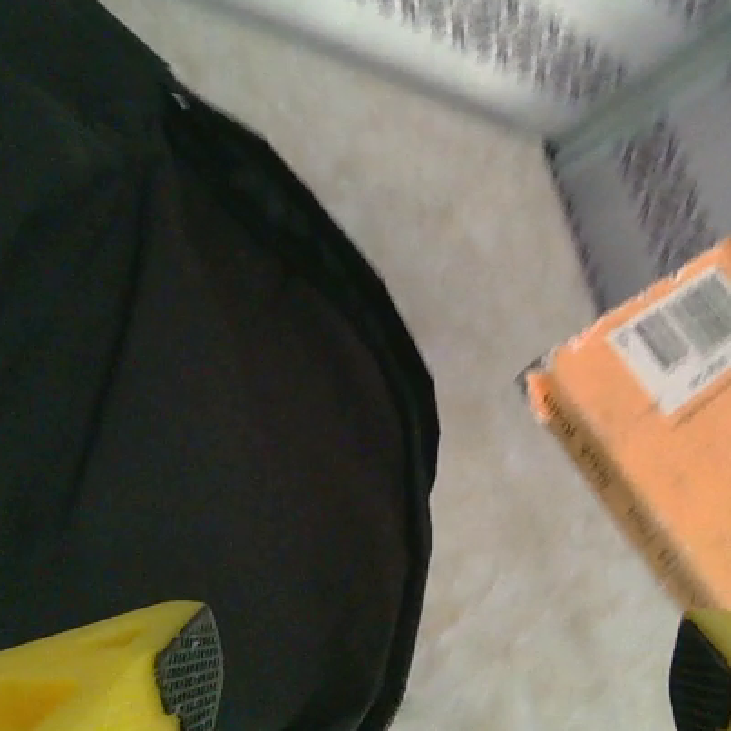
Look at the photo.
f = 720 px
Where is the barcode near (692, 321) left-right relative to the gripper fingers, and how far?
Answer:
Right by 8.0 cm.
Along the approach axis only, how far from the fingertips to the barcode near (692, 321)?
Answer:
~14.9 cm.
